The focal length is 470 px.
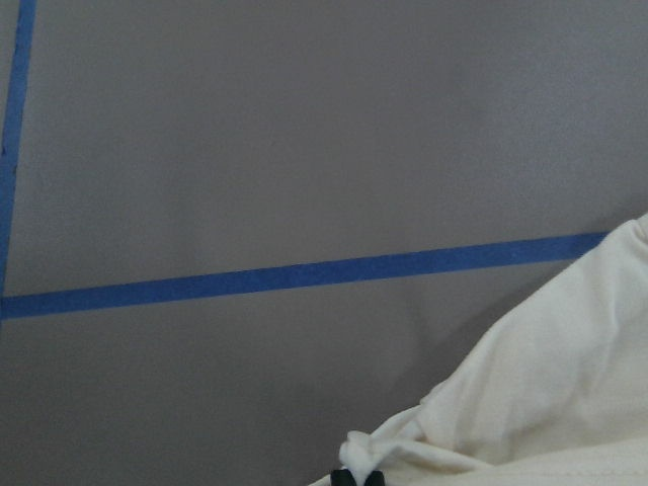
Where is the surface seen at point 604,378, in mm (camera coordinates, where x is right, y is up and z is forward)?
(105, -50, 177)

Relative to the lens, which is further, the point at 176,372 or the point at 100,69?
the point at 100,69

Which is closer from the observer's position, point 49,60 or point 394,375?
point 394,375

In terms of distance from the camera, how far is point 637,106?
0.681ft

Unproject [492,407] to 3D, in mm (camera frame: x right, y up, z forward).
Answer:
(62, -60, 175)

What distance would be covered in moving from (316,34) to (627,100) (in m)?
0.147

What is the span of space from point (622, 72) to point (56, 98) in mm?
276

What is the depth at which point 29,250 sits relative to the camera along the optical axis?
0.722 ft

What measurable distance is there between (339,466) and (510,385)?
7.2 centimetres

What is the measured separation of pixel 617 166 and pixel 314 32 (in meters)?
0.154

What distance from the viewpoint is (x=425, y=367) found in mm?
187

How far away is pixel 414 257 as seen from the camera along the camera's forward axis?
0.654 feet

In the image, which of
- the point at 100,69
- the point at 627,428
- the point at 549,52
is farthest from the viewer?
the point at 100,69

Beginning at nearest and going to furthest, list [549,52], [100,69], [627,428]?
[627,428] < [549,52] < [100,69]

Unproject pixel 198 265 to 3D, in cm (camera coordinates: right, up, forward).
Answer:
(-5.6, -0.9, 20.9)

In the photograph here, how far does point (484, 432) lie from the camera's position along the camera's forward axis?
6.84 inches

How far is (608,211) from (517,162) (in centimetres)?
4.1

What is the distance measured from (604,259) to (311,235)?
0.119 metres

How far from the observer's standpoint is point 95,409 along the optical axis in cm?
19.6

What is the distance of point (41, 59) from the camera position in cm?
25.2

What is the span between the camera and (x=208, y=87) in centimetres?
23.5

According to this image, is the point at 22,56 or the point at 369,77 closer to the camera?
the point at 369,77

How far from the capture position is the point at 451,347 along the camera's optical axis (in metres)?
0.188
